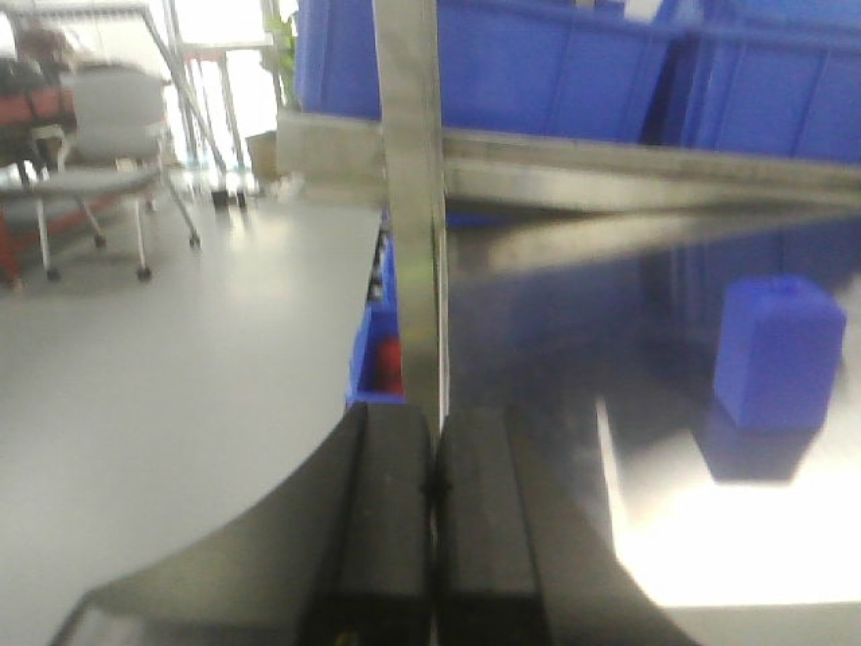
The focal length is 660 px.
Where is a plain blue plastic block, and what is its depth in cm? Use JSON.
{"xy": [782, 330], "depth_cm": 33.2}
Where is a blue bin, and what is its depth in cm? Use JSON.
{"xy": [533, 67], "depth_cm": 80.9}
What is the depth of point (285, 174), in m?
0.759
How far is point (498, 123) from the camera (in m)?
0.829
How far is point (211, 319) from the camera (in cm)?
231.1
